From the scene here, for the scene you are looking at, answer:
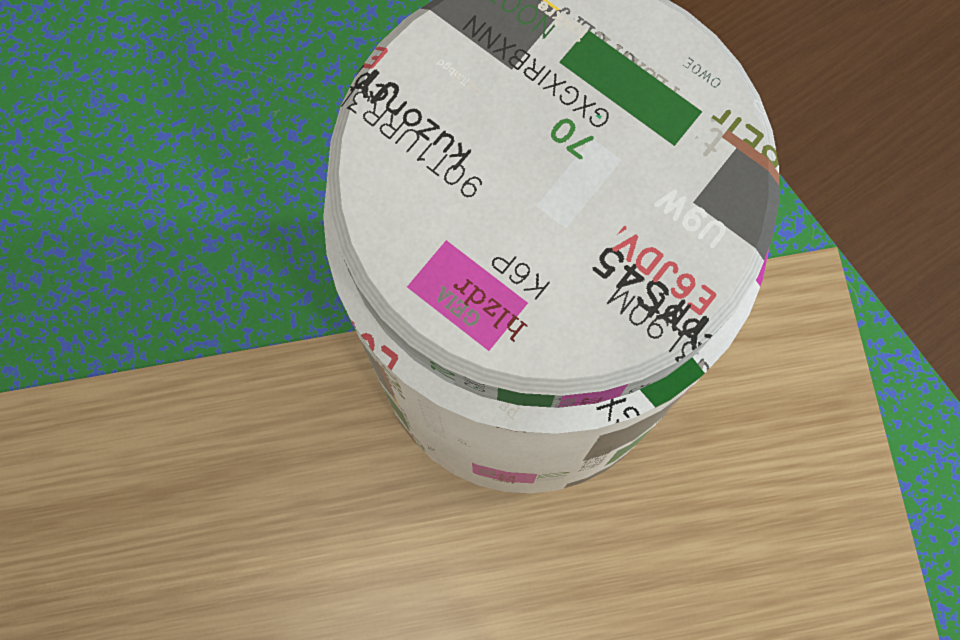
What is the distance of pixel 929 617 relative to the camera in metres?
0.286

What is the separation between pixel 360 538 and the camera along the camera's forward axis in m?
0.290

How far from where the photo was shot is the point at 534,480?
0.843 feet

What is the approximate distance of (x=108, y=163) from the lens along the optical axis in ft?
1.033

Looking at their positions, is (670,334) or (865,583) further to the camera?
(865,583)

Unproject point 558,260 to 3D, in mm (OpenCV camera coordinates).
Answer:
(11, -9, 172)

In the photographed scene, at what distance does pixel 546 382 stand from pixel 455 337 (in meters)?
0.014

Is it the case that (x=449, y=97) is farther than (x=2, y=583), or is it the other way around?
(x=2, y=583)

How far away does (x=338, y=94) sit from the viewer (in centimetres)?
31.9

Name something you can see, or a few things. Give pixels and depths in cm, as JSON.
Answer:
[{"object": "jar", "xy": [547, 226], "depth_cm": 17.3}]

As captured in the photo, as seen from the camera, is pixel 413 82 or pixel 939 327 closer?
pixel 413 82

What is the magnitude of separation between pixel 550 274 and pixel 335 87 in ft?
0.545

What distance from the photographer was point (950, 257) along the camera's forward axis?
1.188 metres

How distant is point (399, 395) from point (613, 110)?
0.222ft

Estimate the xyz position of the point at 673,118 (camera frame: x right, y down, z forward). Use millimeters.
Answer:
(29, -30, 177)

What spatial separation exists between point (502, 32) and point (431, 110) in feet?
0.054

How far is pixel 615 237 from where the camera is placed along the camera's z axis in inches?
6.79

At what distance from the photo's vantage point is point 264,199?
12.29 inches
